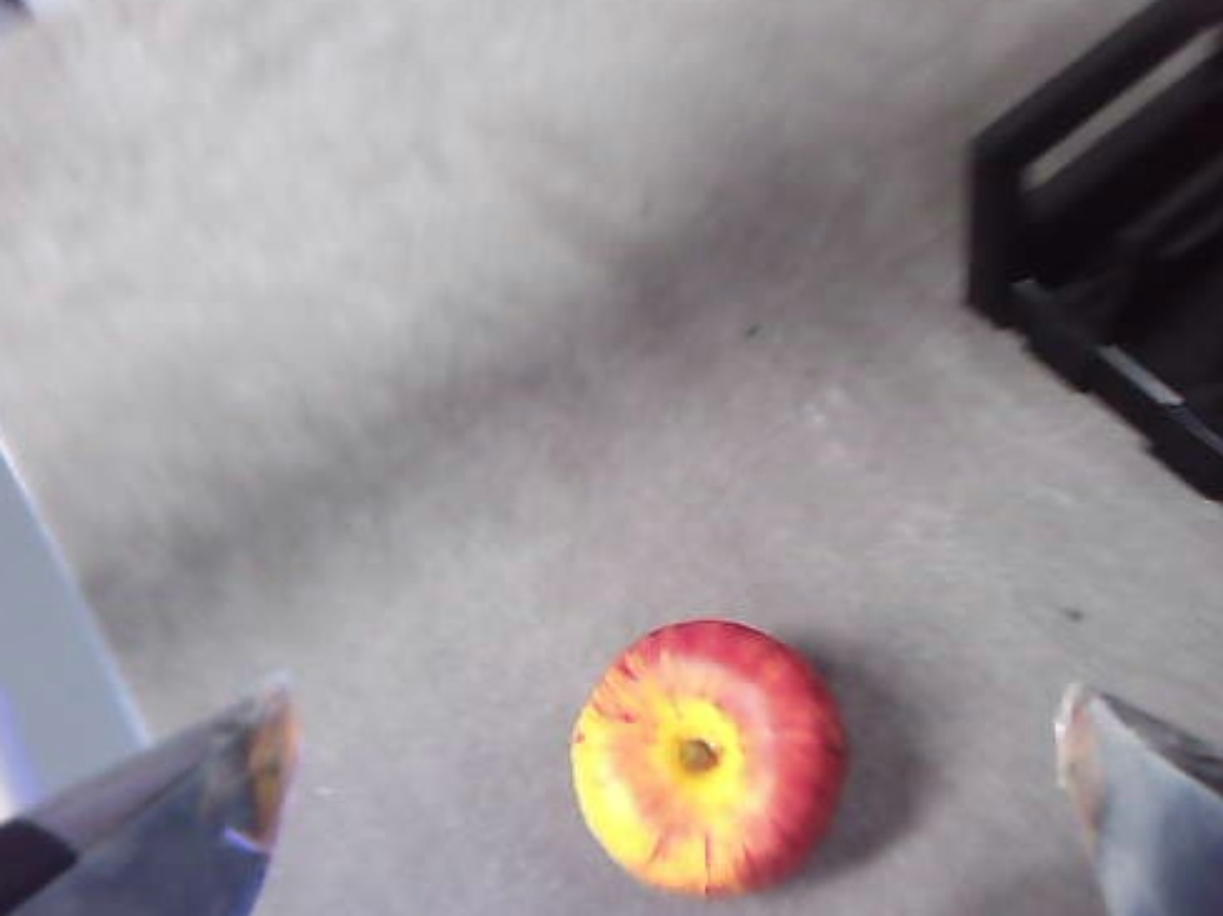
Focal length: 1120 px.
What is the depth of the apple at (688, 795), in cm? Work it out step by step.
Physical span ~ 6.5 cm
Endpoints: (639, 878), (779, 644)
Apparent span = sqrt((779 - 639)**2 + (878 - 644)**2) = 273 px
Depth = focal length * physical span / apparent span = 1120 * 6.5 / 273 = 26.7 cm
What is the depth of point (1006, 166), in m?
0.320
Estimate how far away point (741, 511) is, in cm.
36.7
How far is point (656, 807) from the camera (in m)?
0.268
